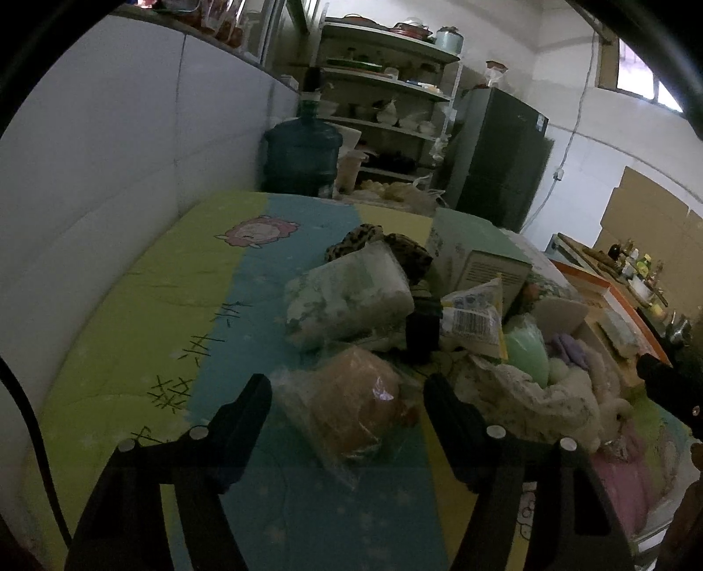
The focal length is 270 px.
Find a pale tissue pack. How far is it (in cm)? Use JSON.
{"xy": [360, 292], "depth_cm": 15.0}
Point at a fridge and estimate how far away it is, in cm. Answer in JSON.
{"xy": [499, 149], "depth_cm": 145.4}
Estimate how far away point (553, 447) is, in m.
0.061
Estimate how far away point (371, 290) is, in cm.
14.8
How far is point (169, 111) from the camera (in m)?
0.207
